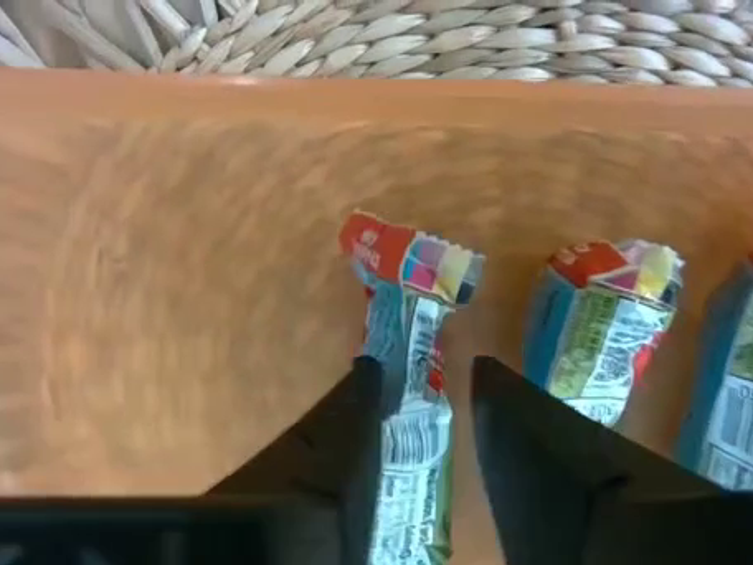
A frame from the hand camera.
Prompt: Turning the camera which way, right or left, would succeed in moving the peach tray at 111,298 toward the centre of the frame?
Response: left

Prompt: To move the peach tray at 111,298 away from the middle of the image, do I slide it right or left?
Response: left

